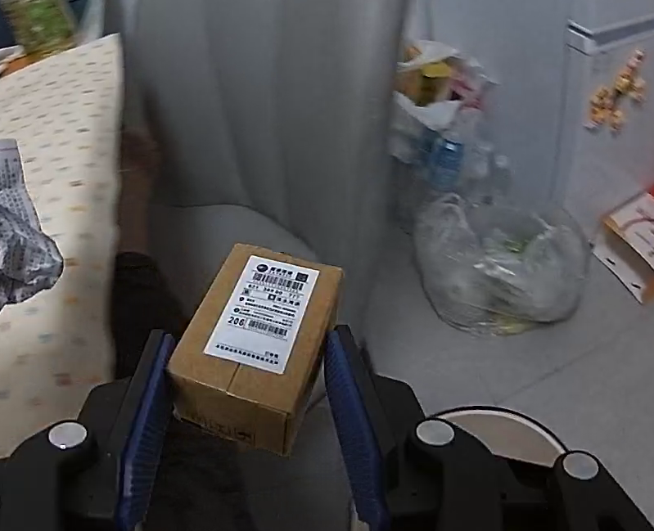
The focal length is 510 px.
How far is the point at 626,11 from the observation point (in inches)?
27.37

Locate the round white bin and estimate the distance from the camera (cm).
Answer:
(516, 435), 50.3 cm

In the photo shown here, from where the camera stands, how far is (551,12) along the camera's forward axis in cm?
75.9

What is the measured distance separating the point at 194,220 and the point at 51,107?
0.314 meters

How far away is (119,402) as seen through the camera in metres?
0.088

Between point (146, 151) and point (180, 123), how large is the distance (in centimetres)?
6.5

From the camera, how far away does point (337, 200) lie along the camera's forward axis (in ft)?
1.522

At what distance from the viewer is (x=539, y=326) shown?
3.372 ft

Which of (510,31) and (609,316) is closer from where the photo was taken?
(510,31)

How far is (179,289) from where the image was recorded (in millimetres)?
642

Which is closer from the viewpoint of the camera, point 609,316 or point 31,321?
point 31,321

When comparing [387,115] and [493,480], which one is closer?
[493,480]

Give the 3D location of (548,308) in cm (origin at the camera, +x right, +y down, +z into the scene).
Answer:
(43.3, 9.2, 91.4)

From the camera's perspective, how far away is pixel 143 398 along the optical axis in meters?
0.091

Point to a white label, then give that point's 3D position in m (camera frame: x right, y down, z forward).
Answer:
(260, 344), at (-0.015, 0.018, 0.115)

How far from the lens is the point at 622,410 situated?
33.95 inches

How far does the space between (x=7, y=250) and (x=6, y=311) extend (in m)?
0.115

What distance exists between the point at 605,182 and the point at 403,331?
1.829 feet

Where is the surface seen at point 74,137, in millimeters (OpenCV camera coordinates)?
(-223, -113, 397)
